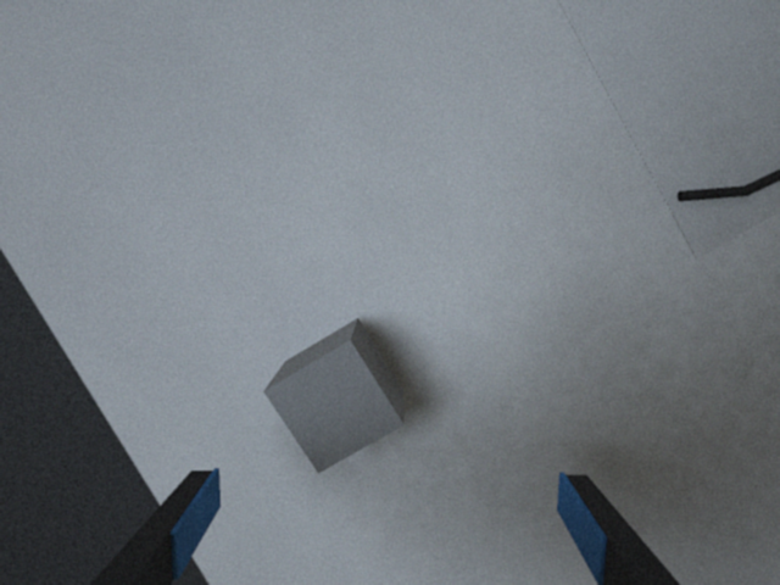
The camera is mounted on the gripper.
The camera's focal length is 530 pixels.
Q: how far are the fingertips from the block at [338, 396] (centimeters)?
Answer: 2.8 centimeters
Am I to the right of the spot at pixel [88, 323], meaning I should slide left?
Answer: Yes
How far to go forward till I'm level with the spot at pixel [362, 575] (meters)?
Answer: 0.044 meters
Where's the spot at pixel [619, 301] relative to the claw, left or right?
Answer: Right
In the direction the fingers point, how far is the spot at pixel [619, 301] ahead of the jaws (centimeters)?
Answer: 4.1 centimeters
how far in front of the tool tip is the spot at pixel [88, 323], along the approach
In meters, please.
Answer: 0.043 meters
